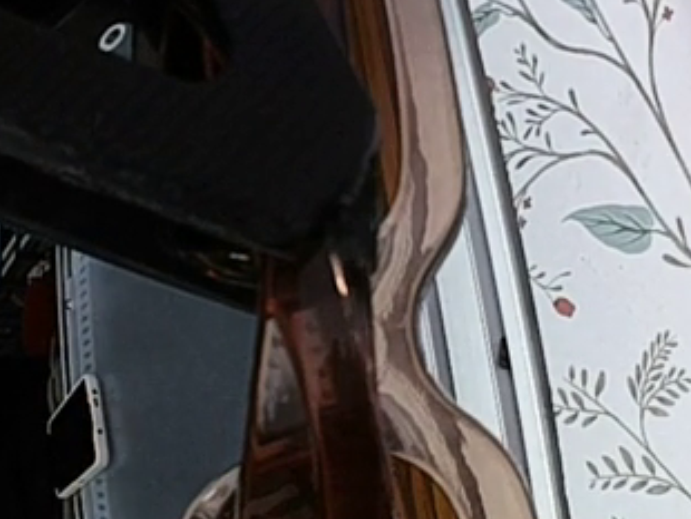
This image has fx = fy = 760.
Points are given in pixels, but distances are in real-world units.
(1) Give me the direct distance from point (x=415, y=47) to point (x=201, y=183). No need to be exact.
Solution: 5 centimetres
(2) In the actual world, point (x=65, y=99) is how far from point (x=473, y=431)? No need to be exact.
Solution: 6 centimetres
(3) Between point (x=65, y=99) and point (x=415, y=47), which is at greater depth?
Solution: Point (x=415, y=47)
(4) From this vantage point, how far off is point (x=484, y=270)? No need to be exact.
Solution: 27 centimetres
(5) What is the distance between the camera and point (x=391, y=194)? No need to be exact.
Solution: 9 centimetres
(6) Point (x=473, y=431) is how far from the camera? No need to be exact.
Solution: 9 centimetres
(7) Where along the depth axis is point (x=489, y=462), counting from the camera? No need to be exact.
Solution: 9 centimetres
